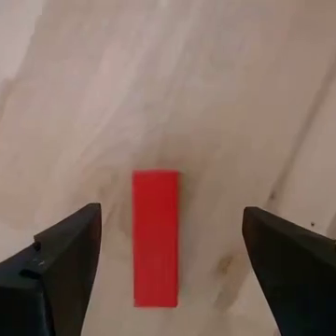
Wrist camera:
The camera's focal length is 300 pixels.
Query: How much more forward travel do the fingers need to be level with the single red block located at [156, 237] (centimeters)? Format: JSON
Result: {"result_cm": 7.6}
Query: How far left or right of the fingertips is the single red block located at [156, 237] (centimeters)? Format: JSON Positive means right.
Result: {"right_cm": -0.6}
